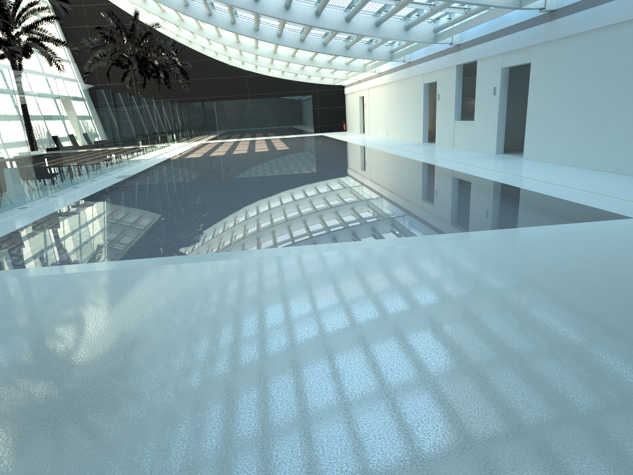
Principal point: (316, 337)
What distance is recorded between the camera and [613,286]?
430 cm

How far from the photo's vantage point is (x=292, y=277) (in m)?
5.08

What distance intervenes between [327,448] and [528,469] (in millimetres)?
859

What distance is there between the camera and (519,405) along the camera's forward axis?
270cm

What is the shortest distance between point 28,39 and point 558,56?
64.9 feet

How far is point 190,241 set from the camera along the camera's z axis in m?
7.09

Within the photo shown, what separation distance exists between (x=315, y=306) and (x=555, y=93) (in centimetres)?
1103

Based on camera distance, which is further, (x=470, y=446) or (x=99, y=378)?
(x=99, y=378)

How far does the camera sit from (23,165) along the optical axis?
11.6 meters

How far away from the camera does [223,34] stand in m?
27.3

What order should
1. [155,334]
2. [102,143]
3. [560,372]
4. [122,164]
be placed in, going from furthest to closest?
[122,164]
[102,143]
[155,334]
[560,372]

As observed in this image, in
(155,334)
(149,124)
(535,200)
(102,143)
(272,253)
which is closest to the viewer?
(155,334)

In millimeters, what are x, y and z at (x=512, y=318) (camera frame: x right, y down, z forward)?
(1377, -138, 3794)

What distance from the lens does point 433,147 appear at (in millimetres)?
19846

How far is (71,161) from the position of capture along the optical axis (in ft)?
47.5

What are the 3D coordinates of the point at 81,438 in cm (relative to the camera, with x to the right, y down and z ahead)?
(-116, 50, 266)

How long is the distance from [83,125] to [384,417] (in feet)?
53.5

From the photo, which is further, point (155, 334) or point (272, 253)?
point (272, 253)

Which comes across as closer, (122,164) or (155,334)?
(155,334)

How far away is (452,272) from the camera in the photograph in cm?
492

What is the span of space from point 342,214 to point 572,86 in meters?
6.99

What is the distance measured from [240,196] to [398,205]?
3.61 meters

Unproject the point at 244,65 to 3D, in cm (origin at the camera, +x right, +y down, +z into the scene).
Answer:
(-517, -1957, 3871)
